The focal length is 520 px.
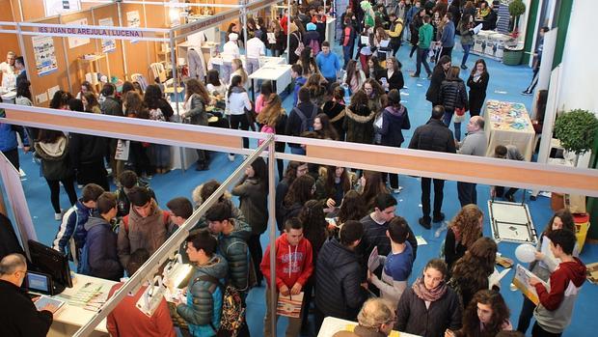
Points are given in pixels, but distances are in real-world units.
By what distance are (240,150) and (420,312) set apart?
1.52 m

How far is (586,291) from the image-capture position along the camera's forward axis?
4852 millimetres

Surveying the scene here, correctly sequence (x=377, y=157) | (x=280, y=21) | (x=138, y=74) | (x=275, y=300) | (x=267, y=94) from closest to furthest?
(x=377, y=157) < (x=275, y=300) < (x=267, y=94) < (x=138, y=74) < (x=280, y=21)

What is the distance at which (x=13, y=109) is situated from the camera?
157 inches

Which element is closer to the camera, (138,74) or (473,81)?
(473,81)

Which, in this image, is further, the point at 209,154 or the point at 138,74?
the point at 138,74

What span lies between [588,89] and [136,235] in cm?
583

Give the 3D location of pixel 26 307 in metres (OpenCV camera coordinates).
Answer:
(-1.48, 0.75, 2.82)

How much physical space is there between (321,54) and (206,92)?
2.85 meters

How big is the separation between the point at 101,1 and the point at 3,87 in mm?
2483

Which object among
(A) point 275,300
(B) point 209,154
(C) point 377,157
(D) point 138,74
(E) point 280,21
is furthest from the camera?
(E) point 280,21

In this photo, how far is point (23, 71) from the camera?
820 centimetres

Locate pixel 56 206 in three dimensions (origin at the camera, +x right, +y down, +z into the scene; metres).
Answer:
(-2.76, 0.43, 5.93)

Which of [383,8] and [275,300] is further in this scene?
[383,8]

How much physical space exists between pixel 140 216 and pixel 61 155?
223 centimetres

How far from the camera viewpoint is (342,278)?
11.1ft

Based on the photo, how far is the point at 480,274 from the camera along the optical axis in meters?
3.31

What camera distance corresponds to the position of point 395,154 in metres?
3.21

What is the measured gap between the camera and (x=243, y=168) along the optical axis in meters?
3.04

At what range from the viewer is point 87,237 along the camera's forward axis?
370 centimetres

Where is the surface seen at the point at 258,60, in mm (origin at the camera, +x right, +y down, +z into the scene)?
(-802, -2115, 10203)

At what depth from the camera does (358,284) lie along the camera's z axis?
11.1 feet

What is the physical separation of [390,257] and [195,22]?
4.95m
